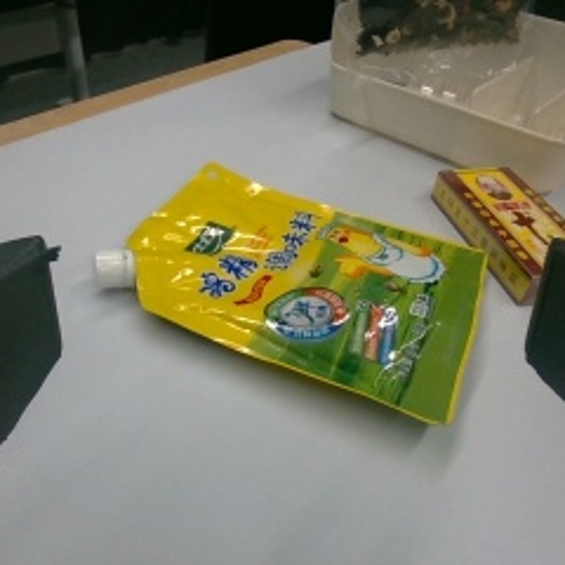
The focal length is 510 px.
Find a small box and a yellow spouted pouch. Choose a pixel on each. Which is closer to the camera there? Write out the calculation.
Small box: pixel (504, 220), depth ≈ 33.1 cm
Yellow spouted pouch: pixel (340, 295), depth ≈ 26.9 cm
Compare the depths: 26.9 < 33.1
Answer: yellow spouted pouch
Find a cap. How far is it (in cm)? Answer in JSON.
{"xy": [114, 260], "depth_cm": 27.6}
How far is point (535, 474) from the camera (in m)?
0.221
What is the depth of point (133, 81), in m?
2.177
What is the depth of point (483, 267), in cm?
30.6
